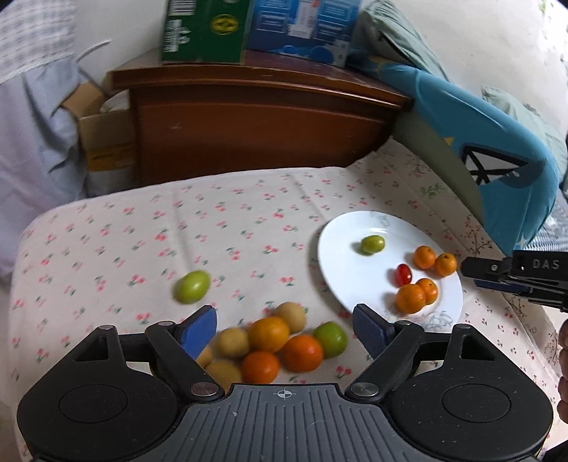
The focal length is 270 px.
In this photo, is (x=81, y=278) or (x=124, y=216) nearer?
(x=81, y=278)

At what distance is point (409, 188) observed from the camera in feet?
1.37

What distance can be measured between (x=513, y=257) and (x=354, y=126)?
37.1 centimetres

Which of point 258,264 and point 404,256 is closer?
point 258,264

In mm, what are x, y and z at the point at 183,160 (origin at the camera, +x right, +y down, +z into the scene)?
(-163, -116, 413)

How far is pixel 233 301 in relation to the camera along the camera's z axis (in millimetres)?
258

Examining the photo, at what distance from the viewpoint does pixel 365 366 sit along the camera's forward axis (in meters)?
0.23

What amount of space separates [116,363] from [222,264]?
225 millimetres

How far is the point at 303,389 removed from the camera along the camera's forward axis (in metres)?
0.06

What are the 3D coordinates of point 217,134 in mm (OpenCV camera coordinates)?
(-104, -151, 401)

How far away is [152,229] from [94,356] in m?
0.25

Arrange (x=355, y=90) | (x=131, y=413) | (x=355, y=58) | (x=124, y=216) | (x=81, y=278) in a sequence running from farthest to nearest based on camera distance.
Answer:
(x=355, y=58) > (x=355, y=90) > (x=124, y=216) > (x=81, y=278) > (x=131, y=413)

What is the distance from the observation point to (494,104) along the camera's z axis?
72.9 cm

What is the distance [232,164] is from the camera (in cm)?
44.7

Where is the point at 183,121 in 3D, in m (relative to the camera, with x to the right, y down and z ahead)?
(-0.151, -0.165, 0.368)

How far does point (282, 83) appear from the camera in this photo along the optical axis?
1.163ft

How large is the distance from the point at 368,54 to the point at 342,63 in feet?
0.31

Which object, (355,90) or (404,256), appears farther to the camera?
(355,90)

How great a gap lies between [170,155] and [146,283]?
0.771 ft

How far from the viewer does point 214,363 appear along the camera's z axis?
0.19 metres

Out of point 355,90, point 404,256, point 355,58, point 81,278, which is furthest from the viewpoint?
point 355,58

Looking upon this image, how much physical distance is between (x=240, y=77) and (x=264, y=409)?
0.38 meters

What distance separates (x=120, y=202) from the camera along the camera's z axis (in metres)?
0.32
